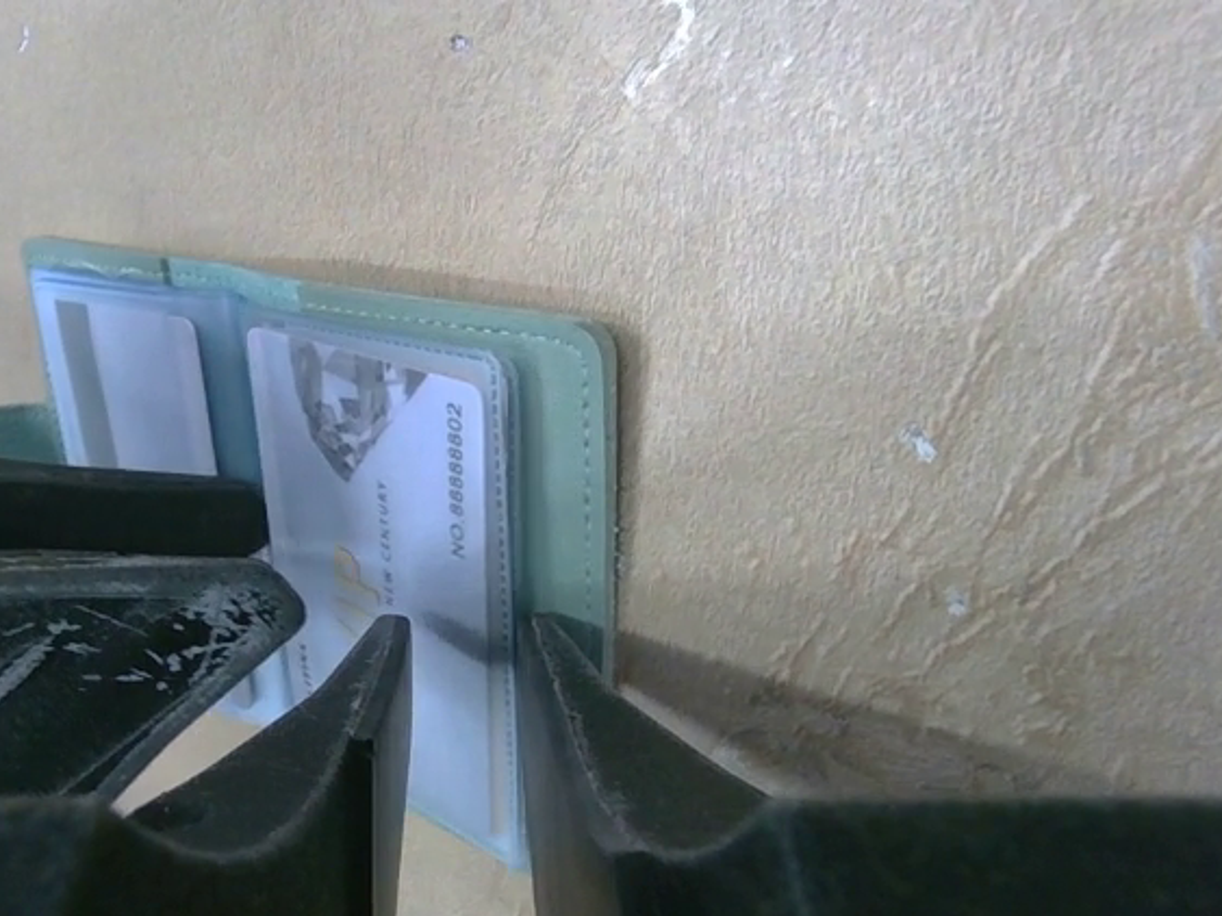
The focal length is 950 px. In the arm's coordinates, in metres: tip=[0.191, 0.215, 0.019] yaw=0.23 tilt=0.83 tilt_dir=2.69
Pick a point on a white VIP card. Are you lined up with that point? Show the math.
White VIP card: pixel (383, 413)
Spot straight below the gripper: (493, 615)
Offset right in the picture ≈ -0.020 m
Offset up in the picture ≈ 0.031 m
Picture right, in the arm's axes = (cos(yaw), sin(yaw)) = (cos(0.23), sin(0.23)) = (0.974, 0.228)
Picture up, in the arm's axes = (-sin(yaw), cos(yaw)) = (-0.228, 0.974)
Move = offset right × picture right + offset up × picture up = -0.020 × (0.974, 0.228) + 0.031 × (-0.228, 0.974) = (-0.027, 0.026) m
Target = tip + move = (0.191, 0.215) + (-0.027, 0.026) = (0.164, 0.241) m
Distance to move = √((-0.027)² + 0.026²) = 0.037 m
Lined up (within 0.02 m)? 0.037 ≥ 0.02, so no
